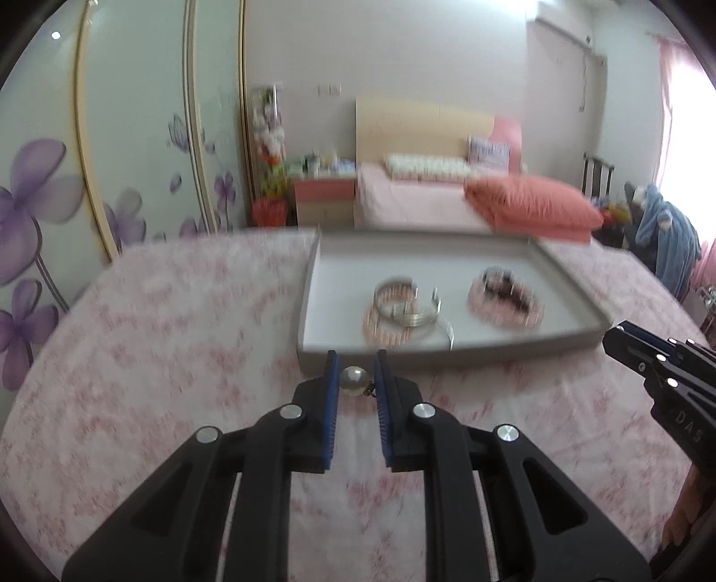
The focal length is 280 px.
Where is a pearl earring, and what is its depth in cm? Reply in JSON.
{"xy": [352, 381], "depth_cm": 11.5}
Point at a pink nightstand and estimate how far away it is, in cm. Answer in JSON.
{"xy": [325, 204], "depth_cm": 195.3}
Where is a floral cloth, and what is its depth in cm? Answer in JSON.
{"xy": [157, 358], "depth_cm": 21.3}
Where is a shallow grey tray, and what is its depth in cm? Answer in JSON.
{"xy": [452, 354], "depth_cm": 19.8}
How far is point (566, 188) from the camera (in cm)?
111.8
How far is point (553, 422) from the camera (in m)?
0.16
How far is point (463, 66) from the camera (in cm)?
158.9
